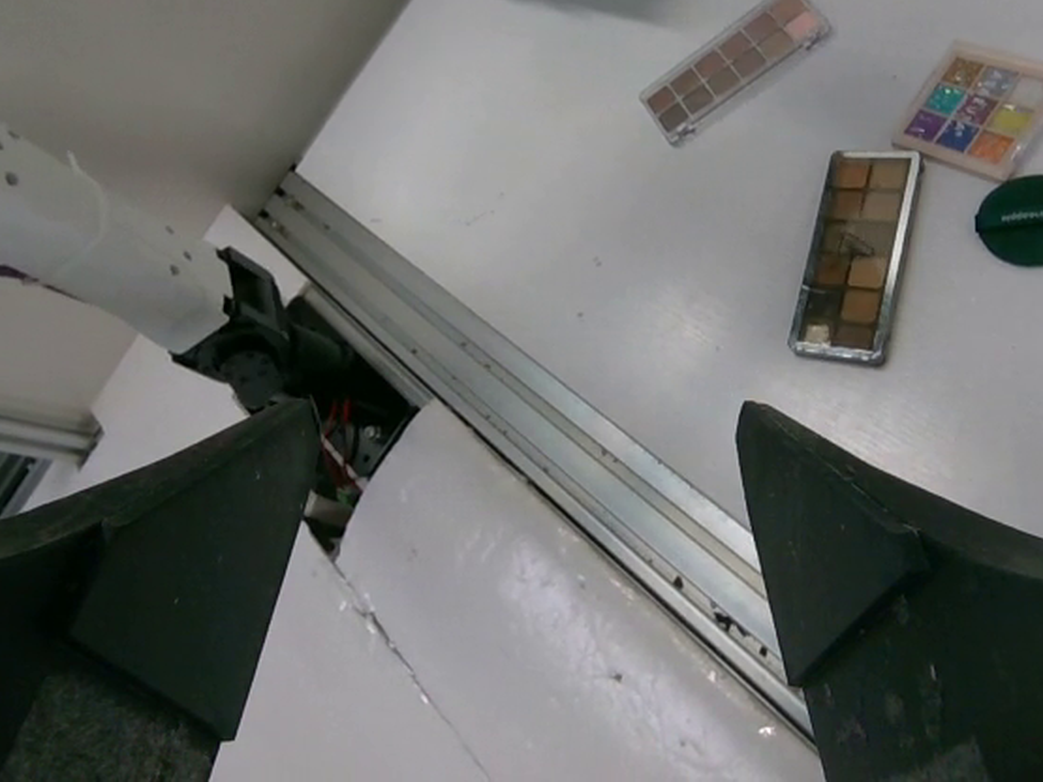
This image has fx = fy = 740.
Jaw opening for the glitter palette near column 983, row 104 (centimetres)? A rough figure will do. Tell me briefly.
Best guess: 7 centimeters.

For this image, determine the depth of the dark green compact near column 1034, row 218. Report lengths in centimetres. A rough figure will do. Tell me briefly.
The depth is 38 centimeters.

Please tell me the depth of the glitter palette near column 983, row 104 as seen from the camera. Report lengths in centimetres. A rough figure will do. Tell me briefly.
Close to 42 centimeters.

